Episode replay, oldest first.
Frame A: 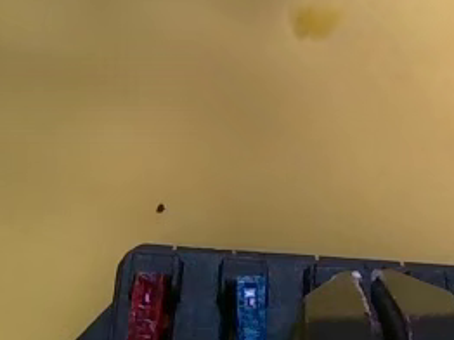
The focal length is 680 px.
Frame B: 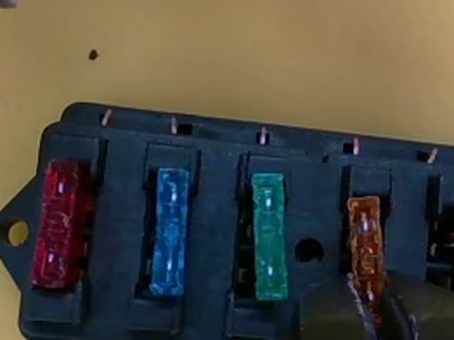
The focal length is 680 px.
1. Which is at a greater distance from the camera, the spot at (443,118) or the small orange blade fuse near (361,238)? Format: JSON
{"estimate": "spot at (443,118)"}
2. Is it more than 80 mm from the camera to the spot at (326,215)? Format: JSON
{"estimate": true}
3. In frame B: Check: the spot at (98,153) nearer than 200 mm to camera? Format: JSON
{"estimate": true}
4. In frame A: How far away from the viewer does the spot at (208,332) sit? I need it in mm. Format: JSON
{"estimate_mm": 115}
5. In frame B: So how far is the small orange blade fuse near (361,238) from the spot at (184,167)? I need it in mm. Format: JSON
{"estimate_mm": 31}
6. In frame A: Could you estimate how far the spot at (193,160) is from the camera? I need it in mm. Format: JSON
{"estimate_mm": 157}
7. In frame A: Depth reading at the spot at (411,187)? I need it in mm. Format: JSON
{"estimate_mm": 155}
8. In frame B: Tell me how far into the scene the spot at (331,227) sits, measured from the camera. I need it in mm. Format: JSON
{"estimate_mm": 112}
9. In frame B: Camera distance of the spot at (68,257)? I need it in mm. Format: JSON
{"estimate_mm": 106}
